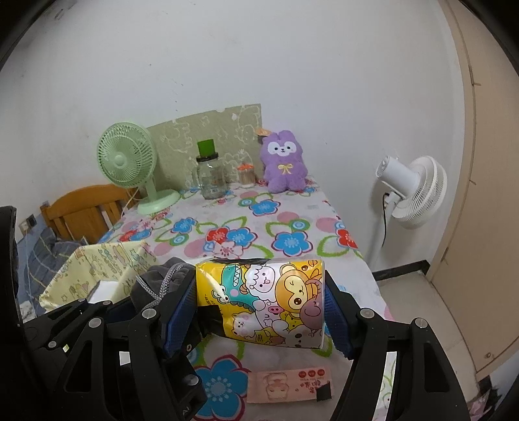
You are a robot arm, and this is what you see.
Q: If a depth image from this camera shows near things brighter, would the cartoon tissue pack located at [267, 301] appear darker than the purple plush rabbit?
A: no
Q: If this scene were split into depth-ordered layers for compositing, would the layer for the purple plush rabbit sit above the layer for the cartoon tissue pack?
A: no
